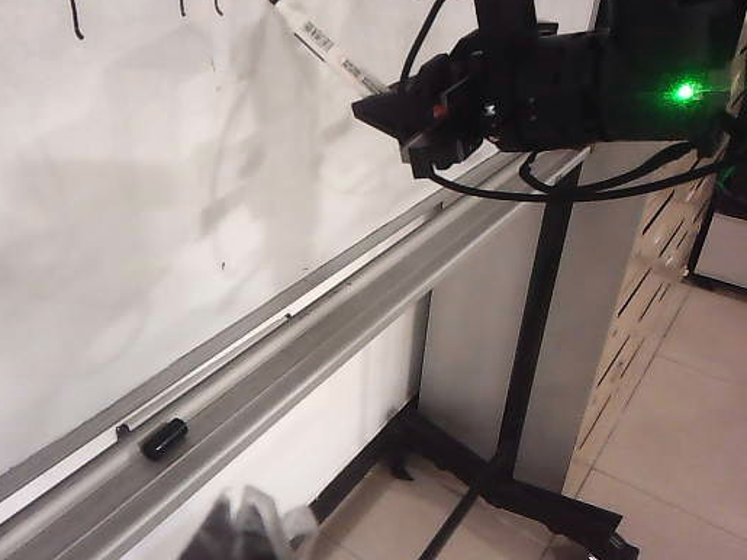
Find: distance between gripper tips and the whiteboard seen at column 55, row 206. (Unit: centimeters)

30.1

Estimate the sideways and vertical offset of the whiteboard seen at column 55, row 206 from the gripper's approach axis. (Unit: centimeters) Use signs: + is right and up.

(-12.4, -7.0)

